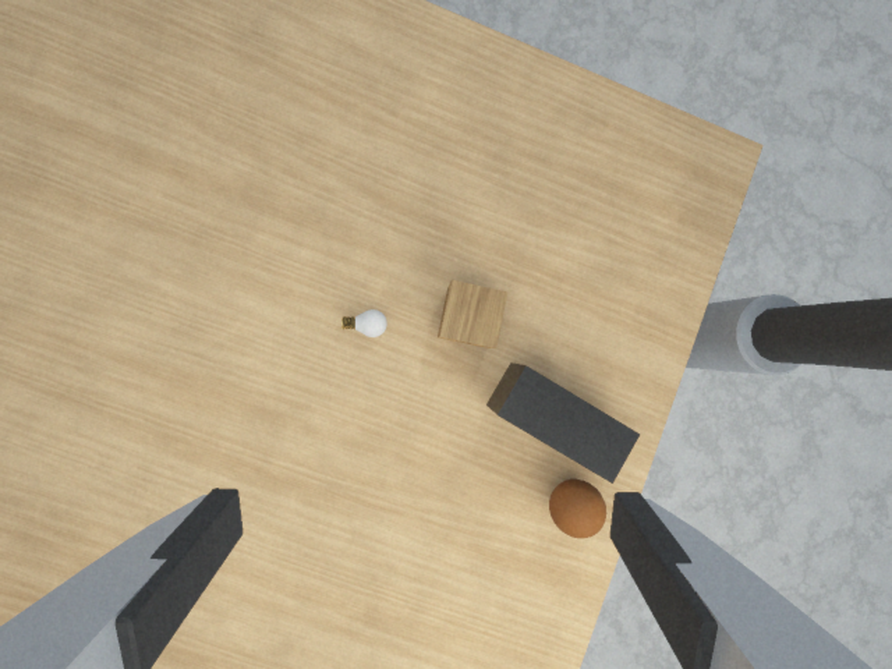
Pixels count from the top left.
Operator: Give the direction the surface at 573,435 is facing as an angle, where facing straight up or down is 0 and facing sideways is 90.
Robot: 0°
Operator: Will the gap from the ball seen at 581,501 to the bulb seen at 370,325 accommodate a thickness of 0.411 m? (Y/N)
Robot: N
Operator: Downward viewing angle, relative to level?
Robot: 86°
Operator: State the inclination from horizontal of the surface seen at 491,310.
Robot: 0°
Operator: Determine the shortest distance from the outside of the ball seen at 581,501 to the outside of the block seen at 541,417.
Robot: 0.013 m
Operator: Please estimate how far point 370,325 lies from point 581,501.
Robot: 0.271 m
